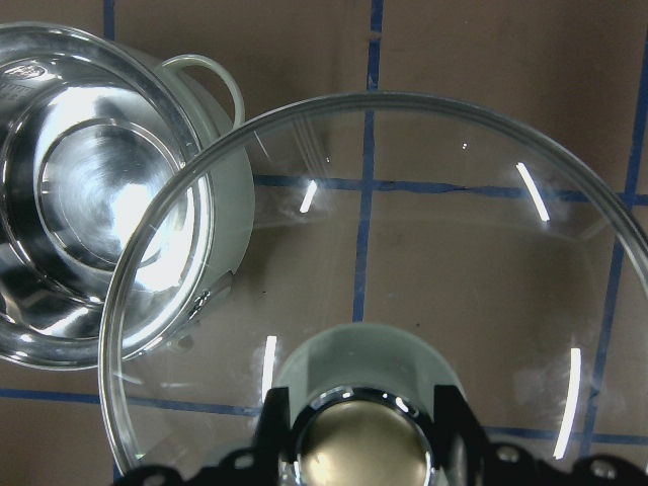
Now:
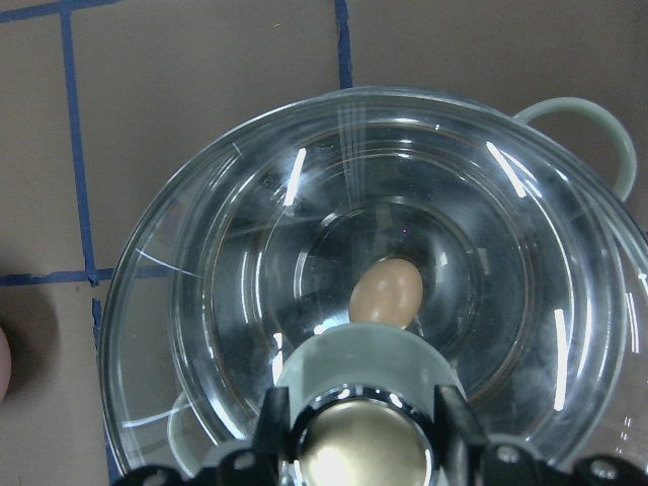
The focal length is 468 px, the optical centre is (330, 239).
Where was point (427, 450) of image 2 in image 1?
moved
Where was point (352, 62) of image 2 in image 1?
out of view
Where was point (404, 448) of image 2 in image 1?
moved
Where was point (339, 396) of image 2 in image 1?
moved
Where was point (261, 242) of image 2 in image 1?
out of view
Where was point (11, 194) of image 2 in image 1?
out of view
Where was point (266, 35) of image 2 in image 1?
out of view
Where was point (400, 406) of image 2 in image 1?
moved
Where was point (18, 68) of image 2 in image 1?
out of view
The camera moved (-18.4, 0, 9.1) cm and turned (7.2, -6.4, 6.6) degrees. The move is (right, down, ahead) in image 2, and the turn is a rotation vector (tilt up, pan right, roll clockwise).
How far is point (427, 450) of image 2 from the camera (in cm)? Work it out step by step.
Same point in image 1: it moved, so can't triangulate
Depth ≈ 13.9 cm
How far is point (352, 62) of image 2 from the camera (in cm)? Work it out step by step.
Same point in image 1: out of view, so can't triangulate
Depth ≈ 36.9 cm
